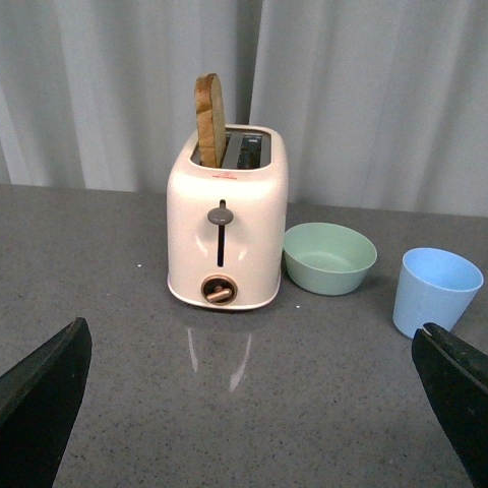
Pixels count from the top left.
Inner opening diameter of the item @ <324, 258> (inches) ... 5
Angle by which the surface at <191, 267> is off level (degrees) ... 89
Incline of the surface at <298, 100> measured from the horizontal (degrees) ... 87
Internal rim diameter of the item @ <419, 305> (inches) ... 3
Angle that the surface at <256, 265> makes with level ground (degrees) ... 89
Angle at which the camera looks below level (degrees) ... 30
